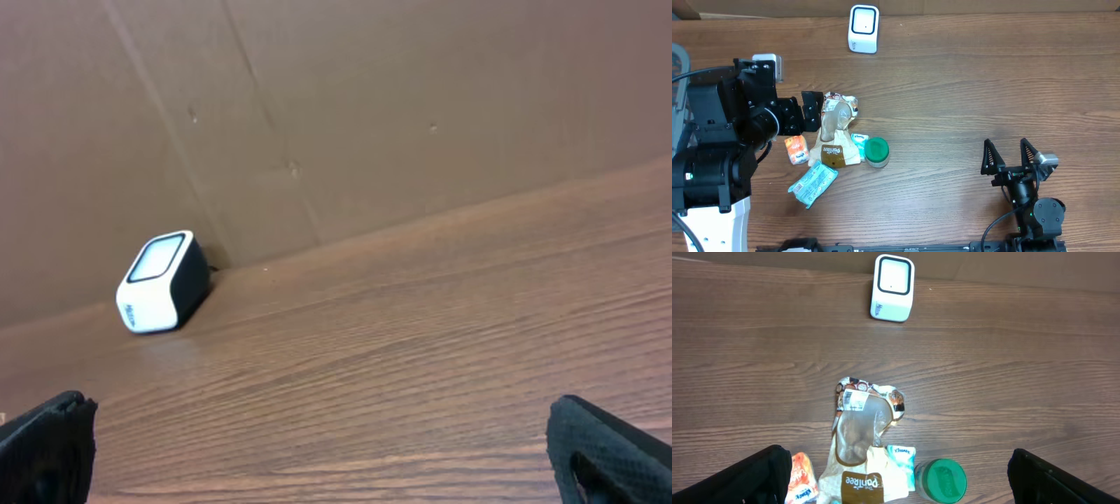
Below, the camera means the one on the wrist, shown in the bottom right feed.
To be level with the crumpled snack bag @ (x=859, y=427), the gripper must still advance 0.24m.
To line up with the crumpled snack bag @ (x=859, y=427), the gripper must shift left.
